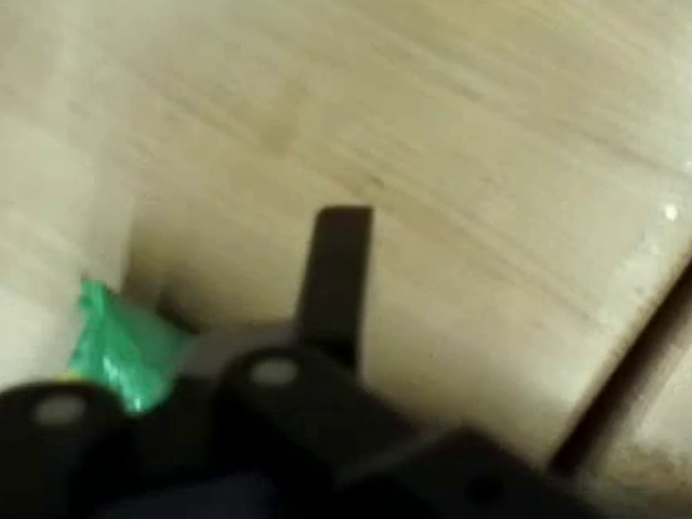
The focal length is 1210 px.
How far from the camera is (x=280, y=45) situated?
0.349 metres

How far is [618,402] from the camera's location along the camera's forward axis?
39.0 centimetres

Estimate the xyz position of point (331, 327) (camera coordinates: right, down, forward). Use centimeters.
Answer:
(-0.1, 0.7, 13.3)

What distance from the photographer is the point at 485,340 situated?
38.1 cm

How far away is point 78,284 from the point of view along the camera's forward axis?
38.3 cm

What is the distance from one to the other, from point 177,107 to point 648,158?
140 mm

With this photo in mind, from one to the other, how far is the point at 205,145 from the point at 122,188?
1.12 inches

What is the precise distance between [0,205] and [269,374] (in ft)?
0.908

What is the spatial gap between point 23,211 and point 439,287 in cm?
12.6

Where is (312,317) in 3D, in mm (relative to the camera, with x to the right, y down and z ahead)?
(-3, 6, 135)

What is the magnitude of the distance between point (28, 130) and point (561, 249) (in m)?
0.161

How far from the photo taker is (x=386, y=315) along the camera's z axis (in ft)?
1.247

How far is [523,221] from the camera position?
0.365 m

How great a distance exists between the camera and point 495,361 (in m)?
0.384

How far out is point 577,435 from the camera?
39.8cm

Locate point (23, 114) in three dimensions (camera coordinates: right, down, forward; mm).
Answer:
(-93, -43, 363)

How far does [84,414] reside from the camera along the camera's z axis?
11.1 centimetres
